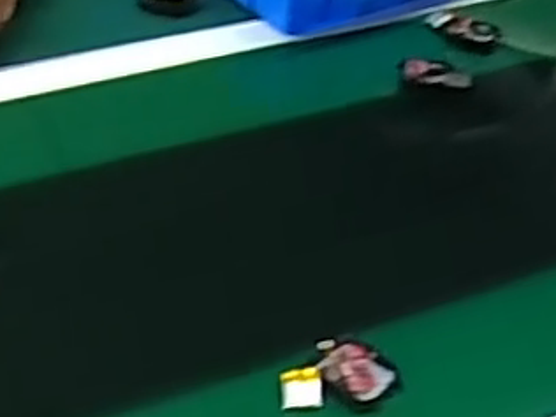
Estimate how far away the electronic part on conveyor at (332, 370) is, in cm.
55.5
